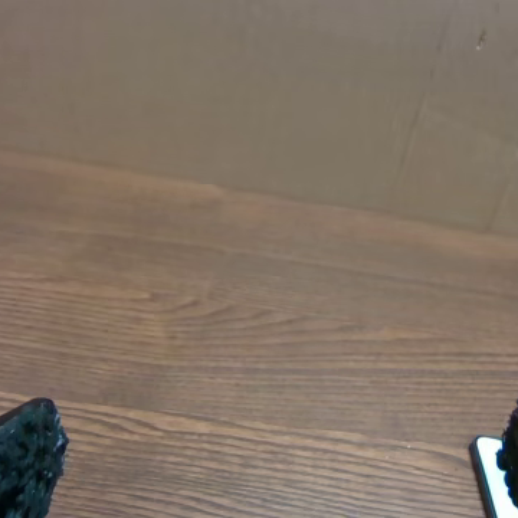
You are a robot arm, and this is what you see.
Operator: The phone — how far ahead of the fingertips along the approach axis?
Robot: Around 130 mm.
Operator: L/R offset to the phone from the tips?
Robot: Right by 120 mm.
